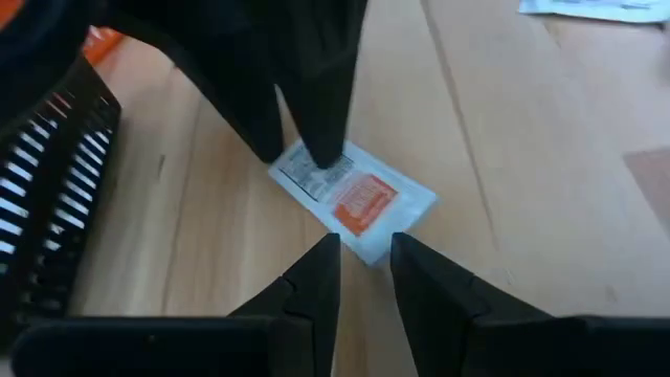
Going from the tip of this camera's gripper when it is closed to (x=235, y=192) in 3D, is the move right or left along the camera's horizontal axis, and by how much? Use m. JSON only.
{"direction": "left", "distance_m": 0.051}

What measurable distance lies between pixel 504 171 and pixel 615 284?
0.042 m

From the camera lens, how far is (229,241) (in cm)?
12.7

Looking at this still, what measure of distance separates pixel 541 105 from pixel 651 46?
4.0 cm

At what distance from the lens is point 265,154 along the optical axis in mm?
133

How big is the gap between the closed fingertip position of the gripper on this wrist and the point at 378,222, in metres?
0.010

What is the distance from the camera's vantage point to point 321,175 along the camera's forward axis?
12.9 centimetres

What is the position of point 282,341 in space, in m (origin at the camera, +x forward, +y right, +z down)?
(0.038, -0.006, 0.017)

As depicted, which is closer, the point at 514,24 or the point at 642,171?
the point at 642,171

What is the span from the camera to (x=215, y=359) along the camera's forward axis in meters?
0.036

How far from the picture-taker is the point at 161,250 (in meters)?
0.134

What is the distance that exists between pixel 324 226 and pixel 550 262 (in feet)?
0.226

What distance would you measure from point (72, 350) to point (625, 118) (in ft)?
0.464

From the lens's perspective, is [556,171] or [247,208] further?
[247,208]

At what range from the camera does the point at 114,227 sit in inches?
5.77

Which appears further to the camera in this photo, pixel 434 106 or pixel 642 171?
pixel 434 106

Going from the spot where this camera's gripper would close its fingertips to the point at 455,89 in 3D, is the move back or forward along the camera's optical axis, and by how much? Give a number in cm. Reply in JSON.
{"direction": "forward", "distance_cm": 1.8}

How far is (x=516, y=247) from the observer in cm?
9.7

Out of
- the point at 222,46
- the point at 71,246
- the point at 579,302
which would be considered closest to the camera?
the point at 579,302

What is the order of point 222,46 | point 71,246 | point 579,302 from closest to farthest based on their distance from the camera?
point 579,302, point 222,46, point 71,246

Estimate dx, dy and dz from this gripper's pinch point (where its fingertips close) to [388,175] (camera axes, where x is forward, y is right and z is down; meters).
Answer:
(0.010, 0.008, -0.025)

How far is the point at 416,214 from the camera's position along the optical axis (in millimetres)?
111

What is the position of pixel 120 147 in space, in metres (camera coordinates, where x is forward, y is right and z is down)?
(0.169, -0.109, -0.022)

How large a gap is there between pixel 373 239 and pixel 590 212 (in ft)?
0.207

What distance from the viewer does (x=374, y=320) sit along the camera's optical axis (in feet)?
0.326

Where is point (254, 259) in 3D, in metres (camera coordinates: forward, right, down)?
(0.121, -0.029, 0.024)

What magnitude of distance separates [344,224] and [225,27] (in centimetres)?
7.8
